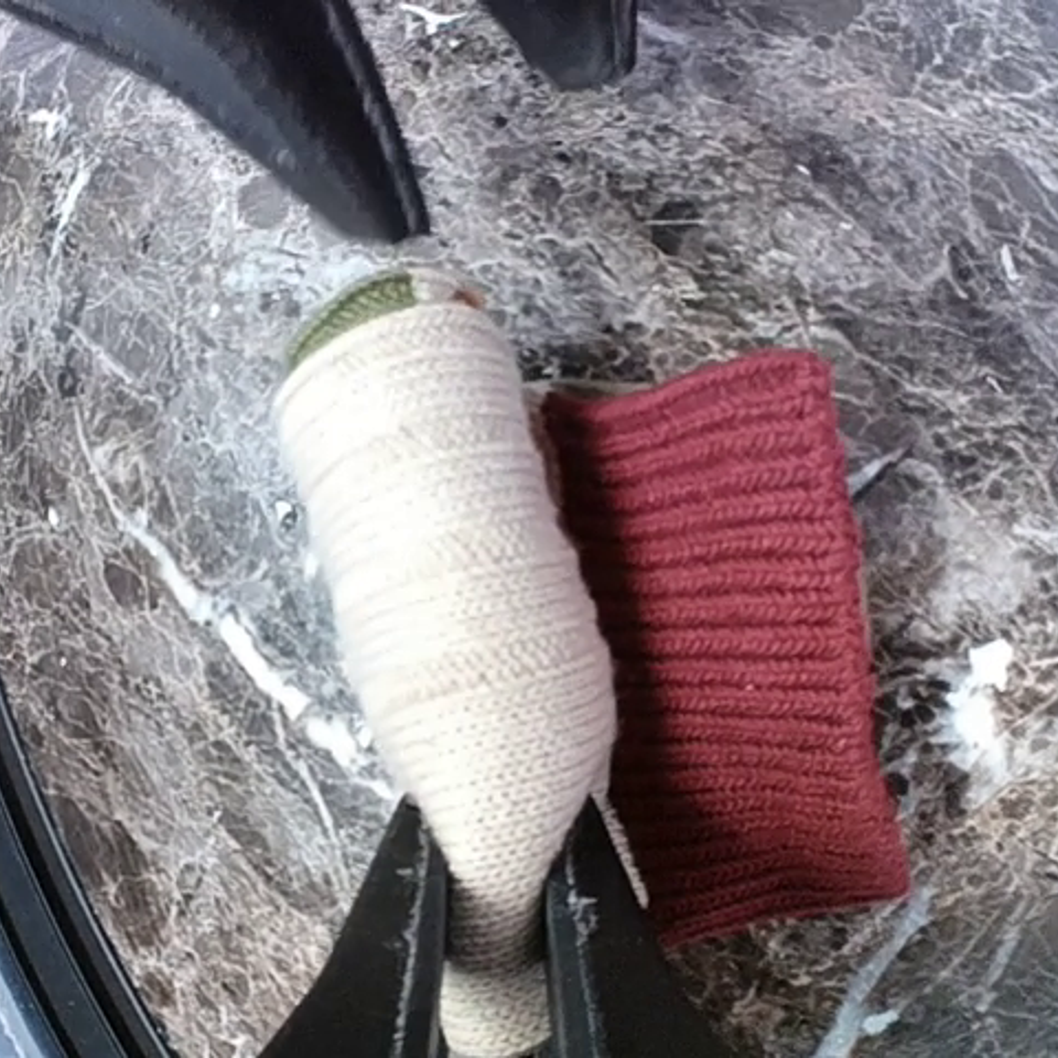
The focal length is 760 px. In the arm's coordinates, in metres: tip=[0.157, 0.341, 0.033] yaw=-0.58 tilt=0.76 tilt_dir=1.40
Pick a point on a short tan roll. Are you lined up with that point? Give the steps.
Short tan roll: at (444, 598)
Where the gripper would land if it went straight down: (497, 799)
Error right in the image ≈ 0.000 m
Error up in the image ≈ 0.022 m
Image right, in the arm's axes = (cos(yaw), sin(yaw)) = (cos(-0.58), sin(-0.58)) = (0.836, -0.548)
Image up, in the arm's axes = (-sin(yaw), cos(yaw)) = (0.548, 0.836)
Move = error right · image right + error up · image up = 0.000 · (0.836, -0.548) + 0.022 · (0.548, 0.836) = (0.012, 0.018) m
Target = tip + move = (0.157, 0.341) + (0.012, 0.018) = (0.169, 0.359) m
Distance to move = √(0.012² + 0.018²) = 0.022 m
Lined up (within 0.02 m)? 0.022 ≥ 0.02, so no
